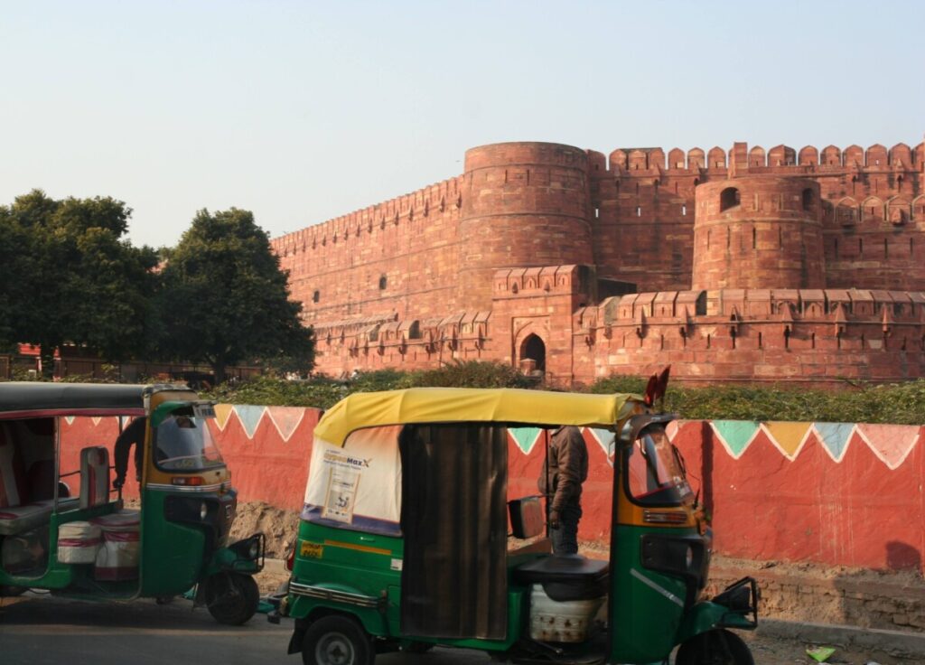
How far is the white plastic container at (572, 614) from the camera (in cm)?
462.1
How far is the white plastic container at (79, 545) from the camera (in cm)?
602.3
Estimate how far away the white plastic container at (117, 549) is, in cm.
608.2
